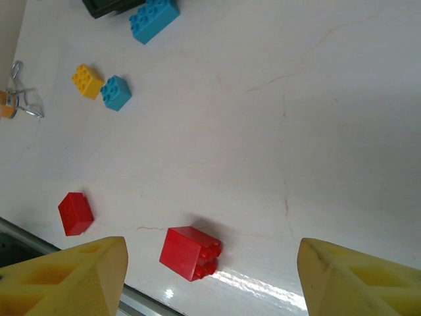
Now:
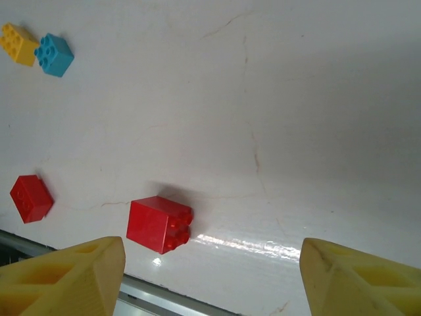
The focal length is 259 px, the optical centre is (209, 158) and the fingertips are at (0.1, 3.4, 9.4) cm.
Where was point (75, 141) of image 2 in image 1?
[121, 167]
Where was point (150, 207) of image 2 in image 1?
[184, 235]
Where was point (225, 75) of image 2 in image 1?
[264, 125]
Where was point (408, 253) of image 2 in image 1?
out of view
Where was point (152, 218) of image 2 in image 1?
[185, 246]
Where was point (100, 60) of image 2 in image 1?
[154, 100]
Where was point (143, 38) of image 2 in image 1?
[194, 87]
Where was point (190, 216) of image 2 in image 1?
[219, 249]
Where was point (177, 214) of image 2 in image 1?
[208, 246]
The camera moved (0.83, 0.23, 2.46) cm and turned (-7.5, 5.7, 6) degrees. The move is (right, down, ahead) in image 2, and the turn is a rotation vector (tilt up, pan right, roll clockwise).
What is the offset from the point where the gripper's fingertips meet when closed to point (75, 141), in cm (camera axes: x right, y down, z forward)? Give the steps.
Same point in image 1: (121, 167)
Lens distortion: small, but the shift is too small to rely on once the turn is undone
Estimated depth: about 28.8 cm
Right of the camera = (x - centre x) * depth / focal length = (75 - 209) * 28.8 / 259 = -14.9 cm
Down from the camera = (y - centre y) * depth / focal length = (141 - 158) * 28.8 / 259 = -1.9 cm
From the fingertips = (right, down, depth) - fingertips = (-14.9, -1.9, 28.8) - (0.1, 3.4, 9.4) = (-15.0, -5.3, 19.4) cm
Between the fingers? no
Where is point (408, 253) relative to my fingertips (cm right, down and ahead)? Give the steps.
Same point in image 1: out of view, so can't triangulate
Estimated depth: about 14.7 cm
Right of the camera: about 11.5 cm
Down from the camera: about 5.5 cm
From the fingertips = (right, down, depth) - fingertips = (11.5, 5.5, 14.7) - (0.1, 3.4, 9.4) = (11.4, 2.1, 5.3) cm
Between the fingers? no
